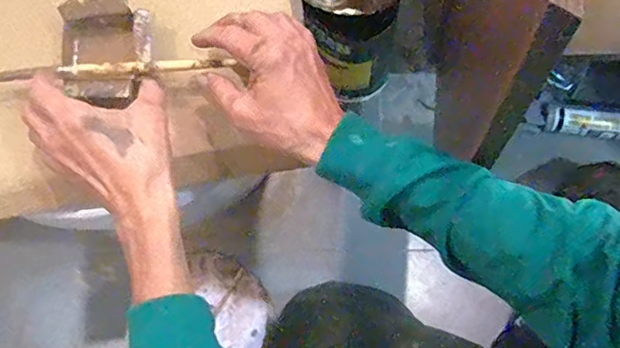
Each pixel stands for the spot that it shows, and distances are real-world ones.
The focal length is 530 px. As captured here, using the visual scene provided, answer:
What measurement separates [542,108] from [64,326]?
908 millimetres

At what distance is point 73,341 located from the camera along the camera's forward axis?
0.883 metres

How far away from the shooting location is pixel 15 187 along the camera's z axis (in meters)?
0.470

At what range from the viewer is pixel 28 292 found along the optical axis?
0.916 metres

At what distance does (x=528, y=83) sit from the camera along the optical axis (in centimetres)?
95.4

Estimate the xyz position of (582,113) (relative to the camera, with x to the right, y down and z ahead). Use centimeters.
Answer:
(48.0, -10.7, 92.1)

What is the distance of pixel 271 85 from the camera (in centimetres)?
38.8

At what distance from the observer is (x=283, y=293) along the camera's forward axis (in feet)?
2.884

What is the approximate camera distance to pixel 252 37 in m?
0.398

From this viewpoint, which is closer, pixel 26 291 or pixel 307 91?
pixel 307 91

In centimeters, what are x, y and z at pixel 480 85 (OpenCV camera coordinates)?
(32.5, -16.8, 100.0)

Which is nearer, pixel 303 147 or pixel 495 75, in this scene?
pixel 303 147

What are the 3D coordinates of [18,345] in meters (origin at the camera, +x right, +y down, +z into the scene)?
(-0.480, 0.282, 0.898)

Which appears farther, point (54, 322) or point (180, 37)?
point (54, 322)

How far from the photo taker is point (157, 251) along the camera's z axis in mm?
389

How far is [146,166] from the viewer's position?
1.320 ft

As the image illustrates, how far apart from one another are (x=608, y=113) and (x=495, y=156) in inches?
8.10

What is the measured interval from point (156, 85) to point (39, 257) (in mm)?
616

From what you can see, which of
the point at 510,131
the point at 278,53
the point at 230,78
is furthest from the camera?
the point at 510,131

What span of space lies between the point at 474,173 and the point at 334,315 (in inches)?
16.14

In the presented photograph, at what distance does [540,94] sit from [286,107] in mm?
713

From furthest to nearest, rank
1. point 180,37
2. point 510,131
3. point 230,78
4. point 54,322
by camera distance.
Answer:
1. point 510,131
2. point 54,322
3. point 180,37
4. point 230,78

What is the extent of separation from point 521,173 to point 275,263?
50.4 cm
